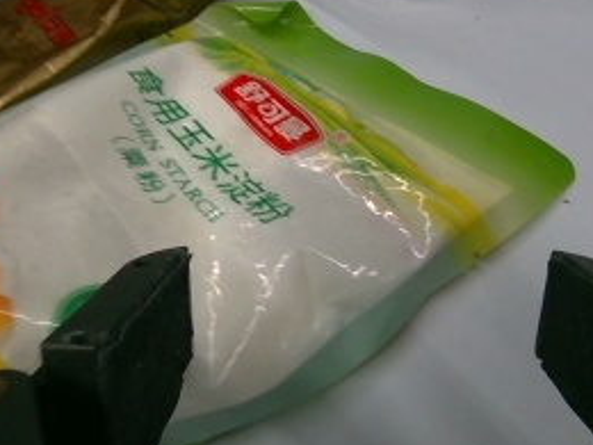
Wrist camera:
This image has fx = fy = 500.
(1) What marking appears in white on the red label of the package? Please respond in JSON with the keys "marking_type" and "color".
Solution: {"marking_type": "Chinese characters", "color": "white"}
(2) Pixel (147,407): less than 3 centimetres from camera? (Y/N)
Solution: N.
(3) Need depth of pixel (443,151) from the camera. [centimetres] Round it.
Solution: Roughly 16 centimetres.
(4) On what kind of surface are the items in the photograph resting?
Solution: A plain, pale surface
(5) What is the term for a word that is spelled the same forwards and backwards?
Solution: Such a word is called a palindrome.
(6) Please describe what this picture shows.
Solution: The picture shows a green, white and yellow plastic package of corn starch lying on a pale surface, with part of a golden-brown package behind it and dark gripper fingers at the lower edges.
